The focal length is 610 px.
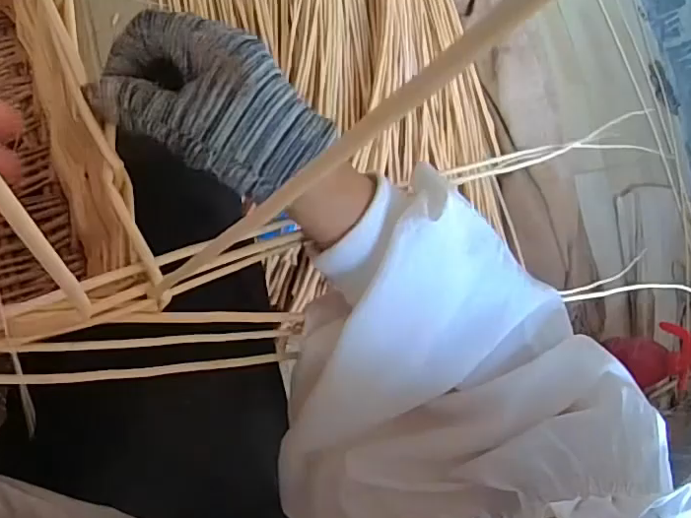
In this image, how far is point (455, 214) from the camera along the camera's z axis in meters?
0.29

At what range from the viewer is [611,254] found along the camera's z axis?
147.6cm

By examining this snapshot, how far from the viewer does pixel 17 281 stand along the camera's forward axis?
1.254 ft

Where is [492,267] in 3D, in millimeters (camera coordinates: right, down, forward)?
(75, 4, 299)

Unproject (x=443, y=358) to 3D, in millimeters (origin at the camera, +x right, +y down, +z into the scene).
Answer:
(51, 48, 299)

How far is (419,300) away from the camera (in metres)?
0.29

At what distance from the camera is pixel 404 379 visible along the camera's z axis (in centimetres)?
30.2

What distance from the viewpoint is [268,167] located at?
10.57 inches

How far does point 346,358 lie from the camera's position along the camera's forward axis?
292 millimetres

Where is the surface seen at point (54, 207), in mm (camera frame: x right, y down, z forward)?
(-205, -38, 393)

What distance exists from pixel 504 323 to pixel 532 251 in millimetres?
939

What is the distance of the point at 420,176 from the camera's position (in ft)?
1.00

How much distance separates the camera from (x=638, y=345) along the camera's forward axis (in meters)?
1.31
